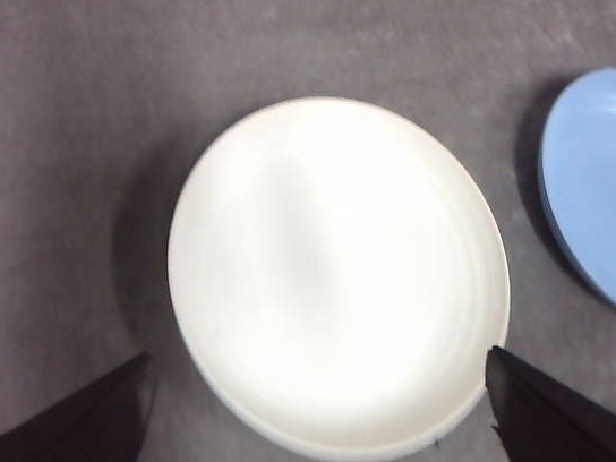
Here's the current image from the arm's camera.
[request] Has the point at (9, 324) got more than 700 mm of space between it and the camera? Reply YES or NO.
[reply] NO
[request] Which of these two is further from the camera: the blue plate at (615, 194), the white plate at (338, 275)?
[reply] the blue plate
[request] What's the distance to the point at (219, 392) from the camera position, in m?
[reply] roughly 0.251 m
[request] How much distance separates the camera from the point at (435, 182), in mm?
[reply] roughly 337 mm
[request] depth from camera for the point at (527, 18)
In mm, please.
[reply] roughly 428 mm
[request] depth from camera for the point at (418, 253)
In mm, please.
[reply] roughly 328 mm
